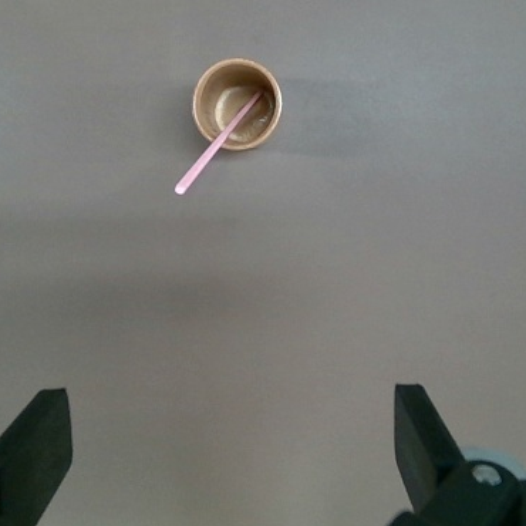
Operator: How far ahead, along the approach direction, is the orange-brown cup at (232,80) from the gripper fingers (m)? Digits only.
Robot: 0.42
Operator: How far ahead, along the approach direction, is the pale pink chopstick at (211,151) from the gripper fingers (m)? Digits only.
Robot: 0.31
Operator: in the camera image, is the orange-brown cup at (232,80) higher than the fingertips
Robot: yes
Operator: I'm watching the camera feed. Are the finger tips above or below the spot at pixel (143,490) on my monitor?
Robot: above
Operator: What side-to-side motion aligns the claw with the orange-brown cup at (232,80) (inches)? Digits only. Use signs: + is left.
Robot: 1
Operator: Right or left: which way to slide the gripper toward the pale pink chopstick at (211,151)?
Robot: left
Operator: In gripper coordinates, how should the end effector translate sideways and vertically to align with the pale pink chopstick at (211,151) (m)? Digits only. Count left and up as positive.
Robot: (0.04, 0.06)
